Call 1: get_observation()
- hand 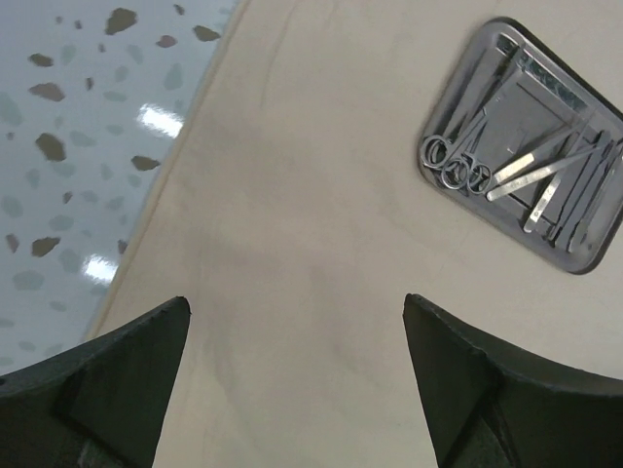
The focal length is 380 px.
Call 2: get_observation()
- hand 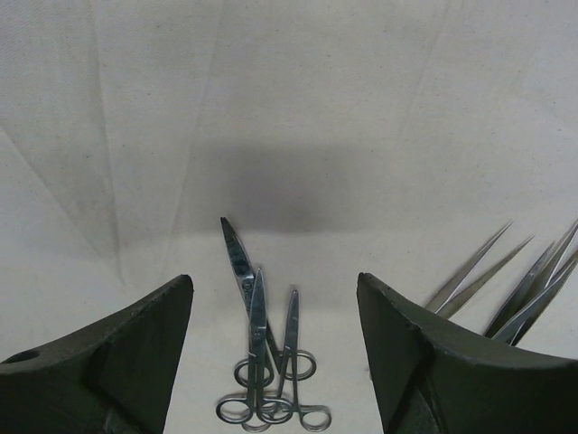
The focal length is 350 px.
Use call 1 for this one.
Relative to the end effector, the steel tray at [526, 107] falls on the right.
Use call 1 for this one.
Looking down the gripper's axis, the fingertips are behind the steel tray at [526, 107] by 9.8 inches.
